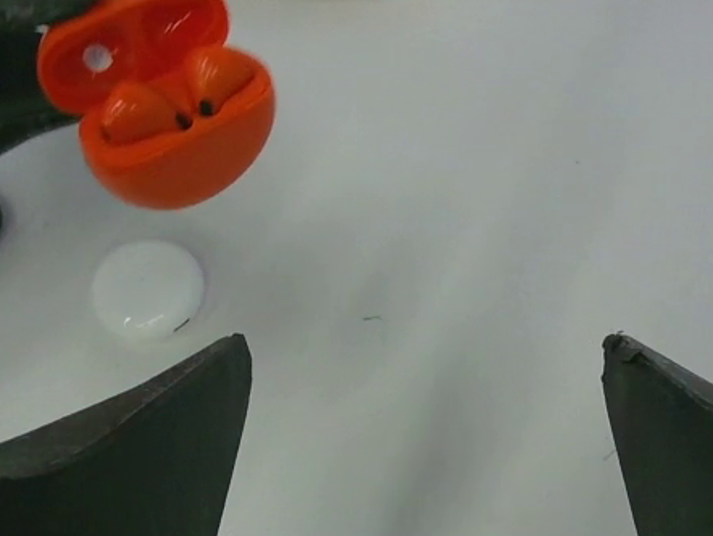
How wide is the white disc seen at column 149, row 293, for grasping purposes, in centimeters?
Approximately 5 centimeters.

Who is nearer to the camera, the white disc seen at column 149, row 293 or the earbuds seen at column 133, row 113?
The earbuds.

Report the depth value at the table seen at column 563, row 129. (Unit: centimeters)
Approximately 38 centimeters.

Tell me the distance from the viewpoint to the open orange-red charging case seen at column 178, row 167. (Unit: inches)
Approximately 6 inches.

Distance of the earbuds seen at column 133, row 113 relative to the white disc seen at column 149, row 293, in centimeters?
Approximately 16 centimeters.

